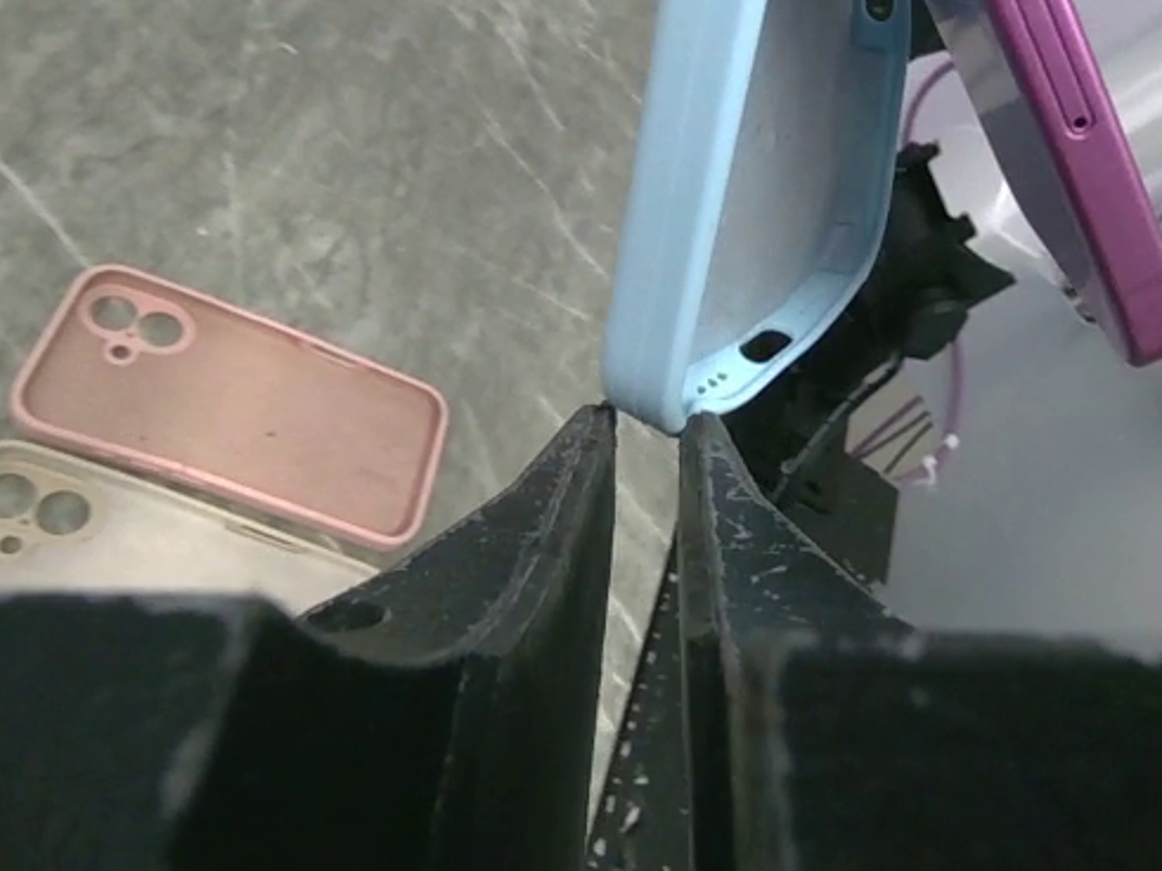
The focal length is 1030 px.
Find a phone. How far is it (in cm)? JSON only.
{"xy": [43, 521], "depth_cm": 33.8}
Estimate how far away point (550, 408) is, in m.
0.487
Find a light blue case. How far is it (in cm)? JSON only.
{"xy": [699, 233], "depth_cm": 12.0}
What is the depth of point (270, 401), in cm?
40.6
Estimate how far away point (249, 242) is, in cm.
44.4
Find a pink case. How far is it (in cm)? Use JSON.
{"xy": [176, 386], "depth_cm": 38.8}
